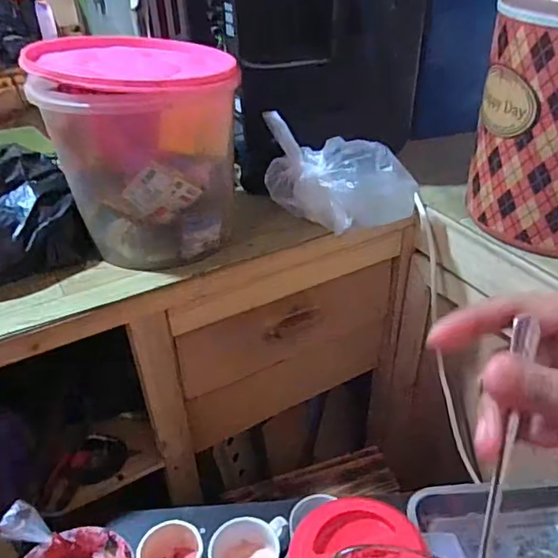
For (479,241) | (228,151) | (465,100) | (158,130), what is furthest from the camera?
(465,100)

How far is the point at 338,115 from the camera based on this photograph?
863 mm

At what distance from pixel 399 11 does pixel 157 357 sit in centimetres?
63.0

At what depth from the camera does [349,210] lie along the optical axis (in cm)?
76.7

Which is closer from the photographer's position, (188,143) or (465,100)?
(188,143)

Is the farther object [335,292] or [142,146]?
[335,292]

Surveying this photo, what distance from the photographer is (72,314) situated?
696 mm

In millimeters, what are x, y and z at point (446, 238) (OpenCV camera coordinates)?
(271, -65, 866)

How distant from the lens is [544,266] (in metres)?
0.719

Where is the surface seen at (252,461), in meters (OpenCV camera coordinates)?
(-0.054, 0.381, 1.108)

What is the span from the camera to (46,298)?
27.95 inches

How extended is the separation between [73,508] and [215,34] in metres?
0.788

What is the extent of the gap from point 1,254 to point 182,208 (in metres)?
0.229

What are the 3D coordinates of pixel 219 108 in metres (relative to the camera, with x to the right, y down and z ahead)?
(-0.074, -0.213, 0.692)

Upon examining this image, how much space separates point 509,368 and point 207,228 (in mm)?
594

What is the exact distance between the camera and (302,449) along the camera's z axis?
1145 millimetres

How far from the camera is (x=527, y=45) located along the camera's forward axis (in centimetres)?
66.2

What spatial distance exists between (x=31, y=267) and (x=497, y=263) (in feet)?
2.147

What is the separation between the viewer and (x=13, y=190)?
0.738m

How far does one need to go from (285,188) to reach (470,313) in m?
0.576

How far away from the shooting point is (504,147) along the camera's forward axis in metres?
0.730

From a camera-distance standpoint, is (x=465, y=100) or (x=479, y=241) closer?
(x=479, y=241)

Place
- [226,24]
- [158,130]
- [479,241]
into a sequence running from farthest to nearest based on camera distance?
1. [226,24]
2. [479,241]
3. [158,130]
